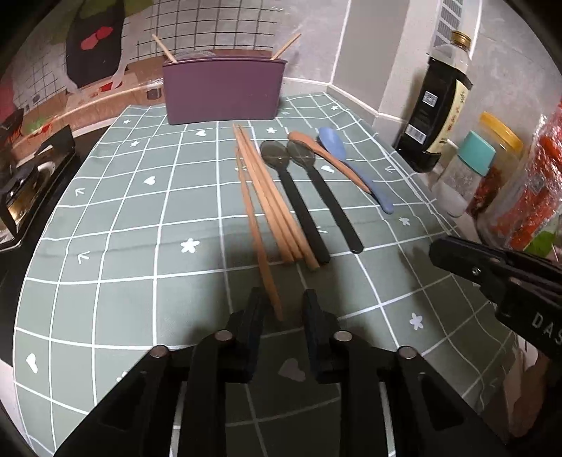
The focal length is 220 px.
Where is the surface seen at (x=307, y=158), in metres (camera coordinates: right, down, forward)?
(0.030, -0.093, 0.243)

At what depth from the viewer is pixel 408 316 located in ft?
0.43

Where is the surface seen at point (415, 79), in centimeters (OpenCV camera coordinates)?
(22.7, -26.9, 23.9)

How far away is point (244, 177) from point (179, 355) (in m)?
0.17

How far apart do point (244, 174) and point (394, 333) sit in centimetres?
19.4

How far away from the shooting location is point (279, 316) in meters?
0.12

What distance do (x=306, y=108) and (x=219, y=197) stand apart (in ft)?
1.02

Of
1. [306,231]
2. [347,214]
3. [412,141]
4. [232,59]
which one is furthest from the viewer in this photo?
[412,141]

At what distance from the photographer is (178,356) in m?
0.07

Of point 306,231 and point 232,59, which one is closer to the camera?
point 306,231

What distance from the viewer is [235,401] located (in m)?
0.09

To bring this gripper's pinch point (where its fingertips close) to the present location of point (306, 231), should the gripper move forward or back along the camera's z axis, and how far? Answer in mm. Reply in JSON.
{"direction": "forward", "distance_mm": 38}

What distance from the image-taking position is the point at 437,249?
0.12 metres

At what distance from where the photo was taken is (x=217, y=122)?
0.955 ft

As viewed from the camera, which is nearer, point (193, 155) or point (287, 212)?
point (287, 212)

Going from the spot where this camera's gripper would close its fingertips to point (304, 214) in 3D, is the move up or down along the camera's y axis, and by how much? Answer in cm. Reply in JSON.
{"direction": "up", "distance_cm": 5.4}

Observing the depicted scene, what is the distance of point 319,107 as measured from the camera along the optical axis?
373mm

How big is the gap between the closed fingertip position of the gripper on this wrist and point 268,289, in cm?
0.9

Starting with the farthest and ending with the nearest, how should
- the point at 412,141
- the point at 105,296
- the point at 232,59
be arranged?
the point at 412,141 > the point at 232,59 > the point at 105,296

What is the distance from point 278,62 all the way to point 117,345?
0.37m

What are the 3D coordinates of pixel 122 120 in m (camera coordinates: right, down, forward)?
(-0.288, -0.211, 0.267)

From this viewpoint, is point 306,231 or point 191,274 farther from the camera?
point 306,231

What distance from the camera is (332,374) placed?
67mm

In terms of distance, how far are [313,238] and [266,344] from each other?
8.7cm

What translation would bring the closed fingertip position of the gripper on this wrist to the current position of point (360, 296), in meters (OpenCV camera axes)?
(0.055, 0.006, 0.009)

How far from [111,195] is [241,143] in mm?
161

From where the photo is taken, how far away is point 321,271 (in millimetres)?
149
